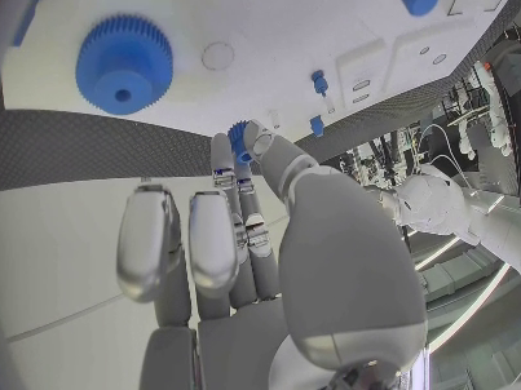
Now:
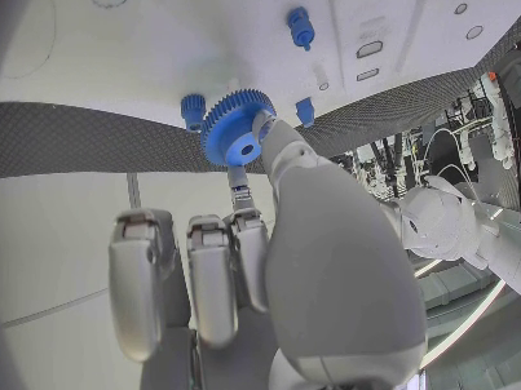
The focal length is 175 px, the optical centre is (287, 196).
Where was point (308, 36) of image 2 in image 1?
[324, 88]
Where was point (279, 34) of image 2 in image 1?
[307, 84]
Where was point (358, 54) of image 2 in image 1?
[354, 89]
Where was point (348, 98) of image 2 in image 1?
[347, 113]
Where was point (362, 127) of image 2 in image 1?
[362, 129]
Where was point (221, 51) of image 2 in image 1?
[271, 95]
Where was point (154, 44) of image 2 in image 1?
[234, 92]
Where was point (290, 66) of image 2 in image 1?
[309, 100]
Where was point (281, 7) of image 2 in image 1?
[308, 71]
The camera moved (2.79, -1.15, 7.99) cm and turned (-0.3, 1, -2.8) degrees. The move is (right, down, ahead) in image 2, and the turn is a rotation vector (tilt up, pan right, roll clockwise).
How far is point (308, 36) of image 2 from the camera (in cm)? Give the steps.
In image 1: (324, 88)
Lens distortion: too large to triangulate
Estimated depth ≈ 8.9 cm
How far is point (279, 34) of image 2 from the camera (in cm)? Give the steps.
In image 1: (307, 84)
Lens distortion: too large to triangulate
Estimated depth ≈ 9.9 cm
